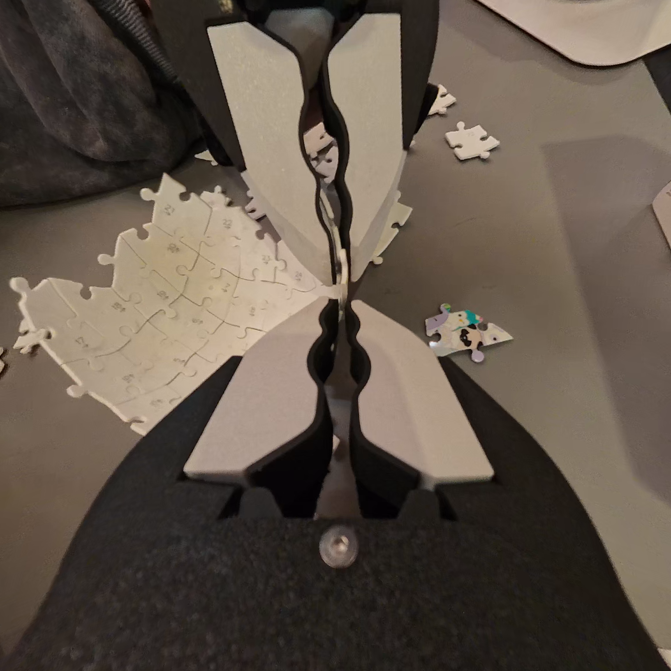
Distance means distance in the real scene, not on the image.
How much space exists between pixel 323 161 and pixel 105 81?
5.90 inches

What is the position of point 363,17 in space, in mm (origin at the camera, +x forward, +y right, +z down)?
(102, 9, -106)

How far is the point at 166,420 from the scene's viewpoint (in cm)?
7.5

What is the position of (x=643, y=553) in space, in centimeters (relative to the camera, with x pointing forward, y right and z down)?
(11.9, 11.8, 8.3)

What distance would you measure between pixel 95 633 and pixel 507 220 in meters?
0.229

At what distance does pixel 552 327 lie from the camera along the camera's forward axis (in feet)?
0.520

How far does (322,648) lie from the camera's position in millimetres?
41

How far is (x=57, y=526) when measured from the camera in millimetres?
169

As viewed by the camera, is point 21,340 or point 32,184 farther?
point 32,184

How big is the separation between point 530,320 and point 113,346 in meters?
0.207

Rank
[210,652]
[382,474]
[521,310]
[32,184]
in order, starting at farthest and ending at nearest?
[32,184]
[521,310]
[382,474]
[210,652]

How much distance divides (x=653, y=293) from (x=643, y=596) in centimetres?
13.3

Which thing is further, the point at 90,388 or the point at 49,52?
the point at 49,52

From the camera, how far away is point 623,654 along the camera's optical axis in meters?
0.042

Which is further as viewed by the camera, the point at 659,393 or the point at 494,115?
the point at 494,115

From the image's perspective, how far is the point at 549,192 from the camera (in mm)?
190

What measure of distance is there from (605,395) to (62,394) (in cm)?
30.2

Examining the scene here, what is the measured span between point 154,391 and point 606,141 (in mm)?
307

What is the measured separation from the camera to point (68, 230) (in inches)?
10.58

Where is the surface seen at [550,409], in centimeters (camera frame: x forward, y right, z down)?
(14.4, 10.1, 3.4)

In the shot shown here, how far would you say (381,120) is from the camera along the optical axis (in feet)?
0.371

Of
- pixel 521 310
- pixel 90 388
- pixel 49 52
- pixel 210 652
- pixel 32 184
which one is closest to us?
pixel 210 652

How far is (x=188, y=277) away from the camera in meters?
0.178
